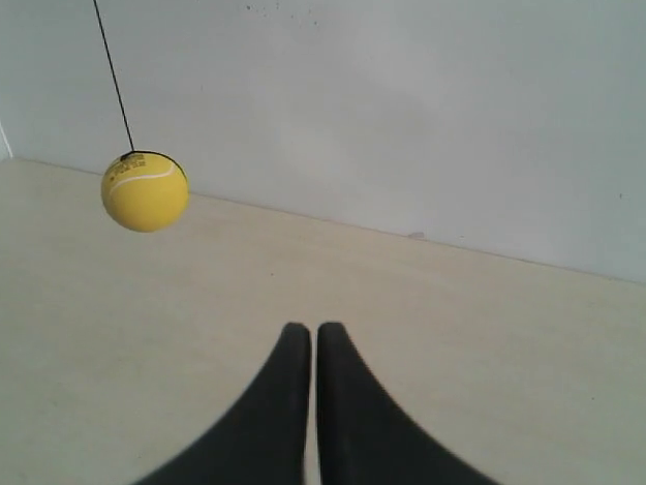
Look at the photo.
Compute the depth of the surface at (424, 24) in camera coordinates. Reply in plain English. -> From where the picture was taken, the surface at (424, 24) is about 20.3 inches away.
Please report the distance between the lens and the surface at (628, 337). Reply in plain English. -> The distance from the camera to the surface at (628, 337) comes out to 19.8 inches.
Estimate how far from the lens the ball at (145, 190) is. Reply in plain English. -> The distance from the camera to the ball at (145, 190) comes out to 13.5 inches.
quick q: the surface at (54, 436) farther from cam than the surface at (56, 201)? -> No.
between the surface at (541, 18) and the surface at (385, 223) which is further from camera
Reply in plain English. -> Of the surface at (541, 18) and the surface at (385, 223), the more distant from the viewpoint is the surface at (385, 223).
